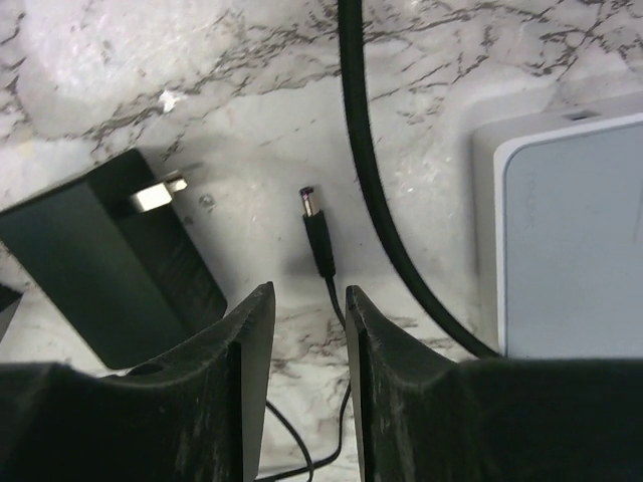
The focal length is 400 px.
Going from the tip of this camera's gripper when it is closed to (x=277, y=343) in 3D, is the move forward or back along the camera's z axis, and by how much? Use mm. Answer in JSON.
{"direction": "forward", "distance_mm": 32}

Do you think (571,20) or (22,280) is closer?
(571,20)

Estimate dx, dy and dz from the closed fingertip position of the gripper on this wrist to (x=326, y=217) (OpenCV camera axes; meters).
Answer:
(0.006, -0.030, 0.001)

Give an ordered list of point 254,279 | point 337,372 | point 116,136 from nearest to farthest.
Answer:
1. point 116,136
2. point 254,279
3. point 337,372

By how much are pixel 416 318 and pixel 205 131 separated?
11.4 centimetres

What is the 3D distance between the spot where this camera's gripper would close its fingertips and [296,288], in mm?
18

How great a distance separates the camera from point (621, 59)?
4.79 inches

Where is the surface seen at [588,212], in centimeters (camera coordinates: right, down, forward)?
(8.2, -1.0, 12.2)

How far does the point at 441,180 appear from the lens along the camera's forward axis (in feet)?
0.466

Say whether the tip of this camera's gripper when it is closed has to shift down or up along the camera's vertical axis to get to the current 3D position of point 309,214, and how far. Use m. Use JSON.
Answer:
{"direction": "up", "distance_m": 0.030}

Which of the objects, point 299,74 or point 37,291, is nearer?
point 299,74

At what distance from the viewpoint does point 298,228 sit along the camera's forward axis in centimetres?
15.3

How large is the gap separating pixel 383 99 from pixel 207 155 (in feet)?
0.211

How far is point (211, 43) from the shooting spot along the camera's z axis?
0.124 meters

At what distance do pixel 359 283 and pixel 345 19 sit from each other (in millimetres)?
96

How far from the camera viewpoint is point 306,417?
204 millimetres

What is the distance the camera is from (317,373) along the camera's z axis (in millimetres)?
189

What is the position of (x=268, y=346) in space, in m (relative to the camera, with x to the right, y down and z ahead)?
(-0.019, 0.035, 0.132)

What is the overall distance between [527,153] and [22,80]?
164 mm

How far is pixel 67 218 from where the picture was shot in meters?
0.120

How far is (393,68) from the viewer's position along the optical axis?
0.125 metres

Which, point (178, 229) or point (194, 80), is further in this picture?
point (178, 229)

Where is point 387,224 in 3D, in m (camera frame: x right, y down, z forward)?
(0.019, -0.006, 0.122)

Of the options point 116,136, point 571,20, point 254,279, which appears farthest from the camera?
point 254,279

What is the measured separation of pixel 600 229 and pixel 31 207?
17.8 centimetres

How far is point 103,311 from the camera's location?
0.444ft

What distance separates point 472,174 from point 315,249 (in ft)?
0.208
